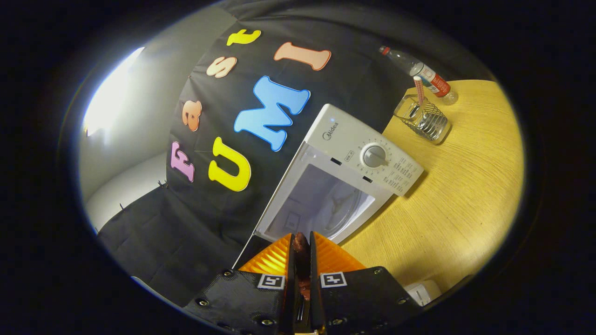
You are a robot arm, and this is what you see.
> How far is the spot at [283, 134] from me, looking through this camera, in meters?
0.683 meters
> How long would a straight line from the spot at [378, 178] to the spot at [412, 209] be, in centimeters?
10.6 centimeters
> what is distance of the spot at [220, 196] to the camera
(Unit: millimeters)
886 millimeters
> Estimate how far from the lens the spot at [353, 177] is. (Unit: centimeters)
27.3 centimeters
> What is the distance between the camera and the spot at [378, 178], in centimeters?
24.1 centimeters
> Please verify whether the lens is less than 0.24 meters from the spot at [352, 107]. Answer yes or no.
No
